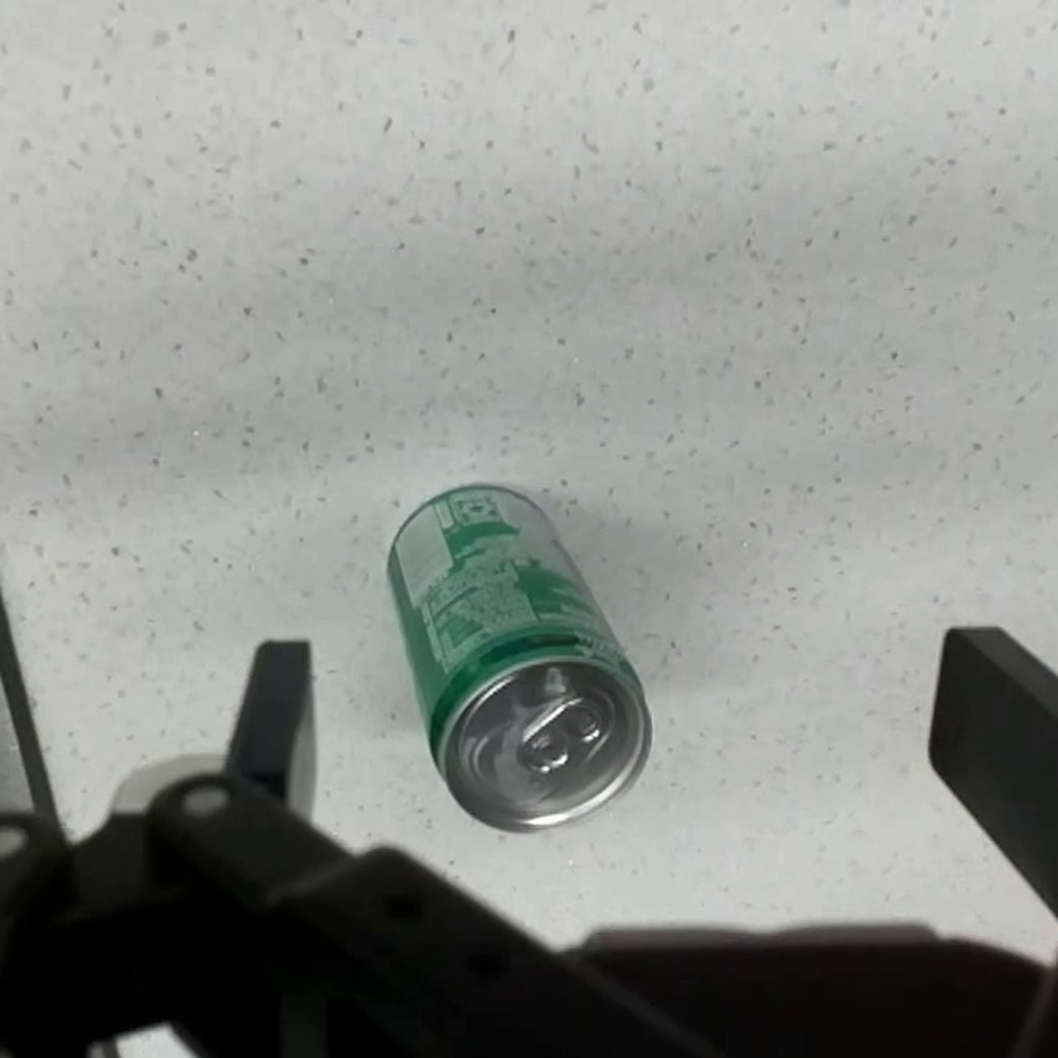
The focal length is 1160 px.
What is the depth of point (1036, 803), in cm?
13.6
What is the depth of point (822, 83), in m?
0.326
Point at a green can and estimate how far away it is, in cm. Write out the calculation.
Pixel: (533, 706)
Edges: (420, 706), (596, 607)
Span in the image = sqrt((596 - 420)**2 + (706 - 607)**2) = 202 px
Actual span ~ 5.2 cm
Distance from the camera = focal length * actual span / span in the image = 1160 * 5.2 / 202 = 29.9 cm
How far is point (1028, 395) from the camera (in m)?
0.383
